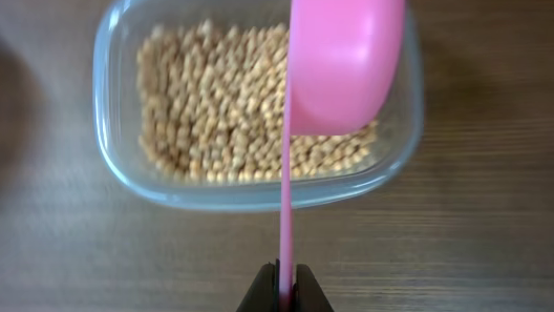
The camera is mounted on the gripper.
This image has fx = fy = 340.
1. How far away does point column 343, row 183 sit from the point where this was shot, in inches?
In camera coordinates, point column 343, row 183 has a depth of 6.3 inches.
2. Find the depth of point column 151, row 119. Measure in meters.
The z-distance from the camera to point column 151, row 119 is 0.195 meters.
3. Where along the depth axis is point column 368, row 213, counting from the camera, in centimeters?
Point column 368, row 213 sits 23.0 centimeters from the camera.
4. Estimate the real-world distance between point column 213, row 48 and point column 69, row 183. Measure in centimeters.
Between point column 213, row 48 and point column 69, row 183, the distance is 13.8 centimeters.
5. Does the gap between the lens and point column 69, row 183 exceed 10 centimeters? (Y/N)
Y
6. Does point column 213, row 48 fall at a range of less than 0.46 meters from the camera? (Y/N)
Y
